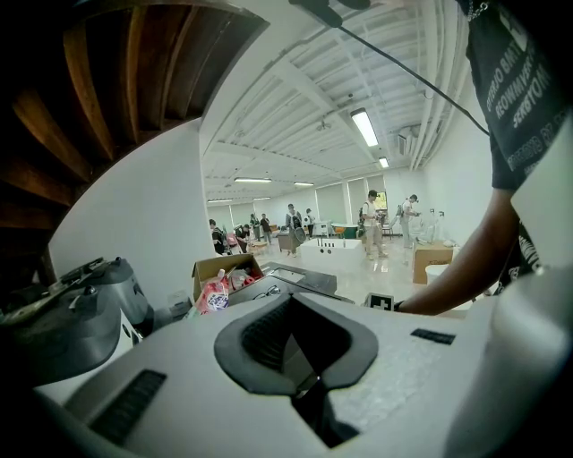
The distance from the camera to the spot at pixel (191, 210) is 1.29 meters.
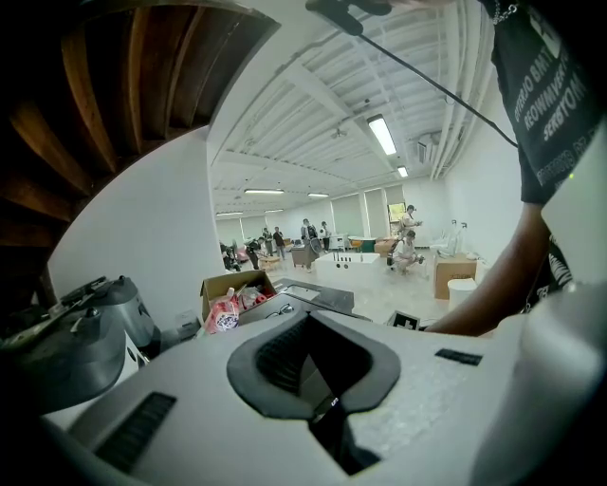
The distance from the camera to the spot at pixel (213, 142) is 1.37 meters.
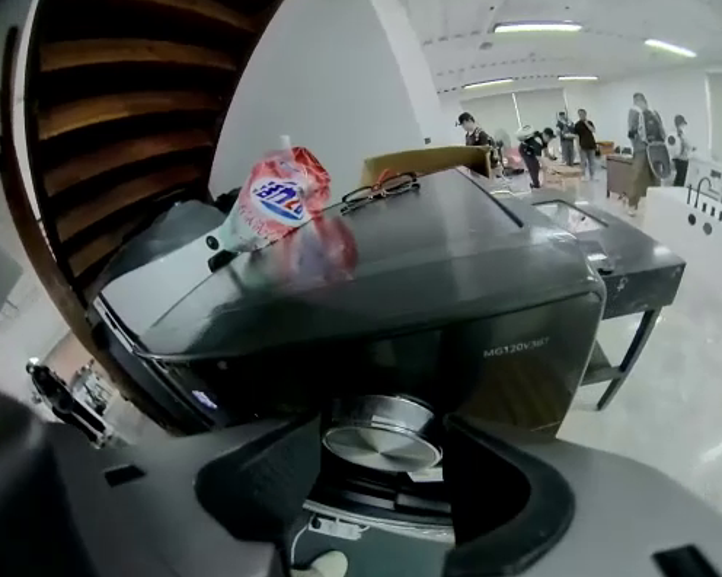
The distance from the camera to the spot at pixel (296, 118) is 1.30 meters.
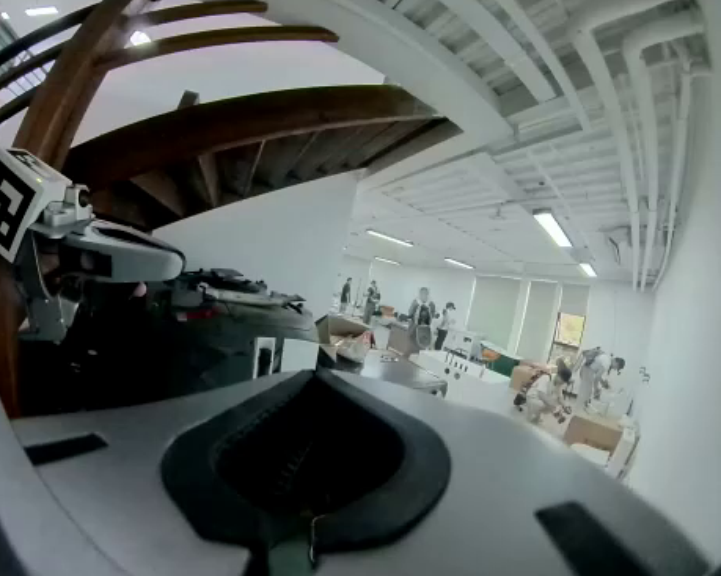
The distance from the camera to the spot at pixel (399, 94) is 1.08 meters.
